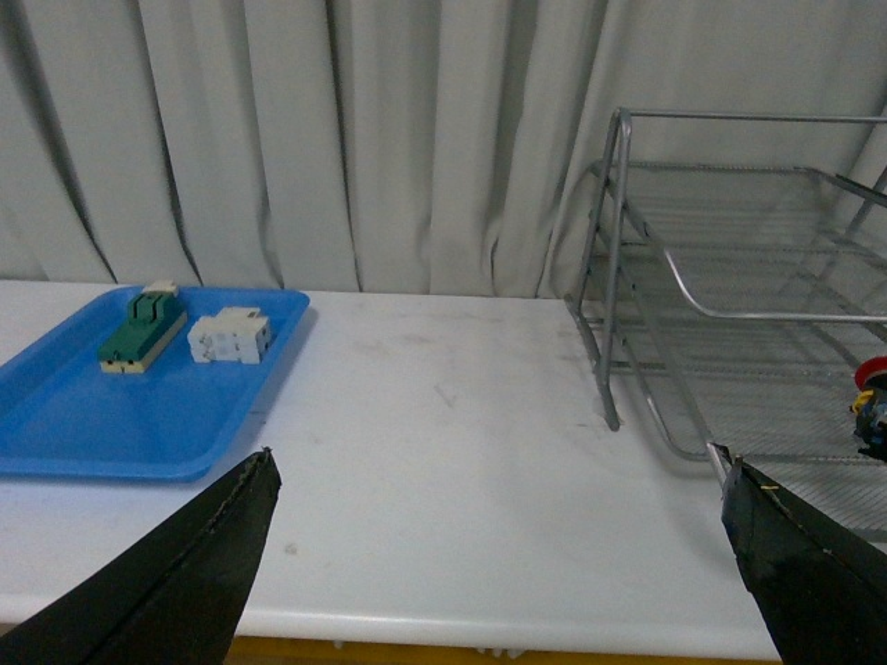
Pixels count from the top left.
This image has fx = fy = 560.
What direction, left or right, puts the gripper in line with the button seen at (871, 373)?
That's right.
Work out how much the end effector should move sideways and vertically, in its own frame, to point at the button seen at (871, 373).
It's 30.3 centimeters to the right and 15.1 centimeters down.
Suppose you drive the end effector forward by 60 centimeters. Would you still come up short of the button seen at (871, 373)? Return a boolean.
false
